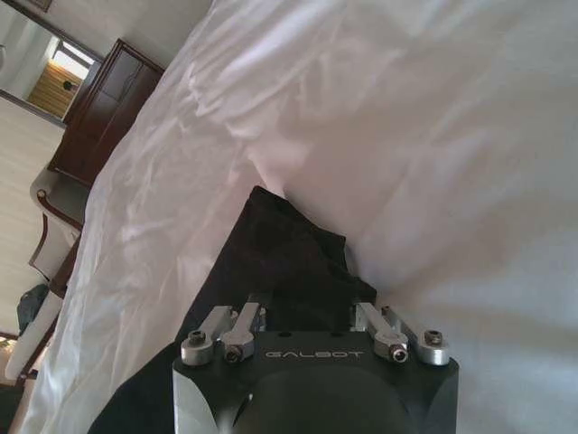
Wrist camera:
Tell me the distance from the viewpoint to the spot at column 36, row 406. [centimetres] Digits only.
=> 62.9
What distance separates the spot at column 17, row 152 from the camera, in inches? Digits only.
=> 120.1
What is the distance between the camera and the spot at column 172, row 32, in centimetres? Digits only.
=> 302.7
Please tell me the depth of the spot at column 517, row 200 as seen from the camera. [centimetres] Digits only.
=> 15.2
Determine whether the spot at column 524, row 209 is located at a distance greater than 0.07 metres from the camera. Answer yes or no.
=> Yes
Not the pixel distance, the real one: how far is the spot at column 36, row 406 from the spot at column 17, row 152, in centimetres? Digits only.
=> 320.5
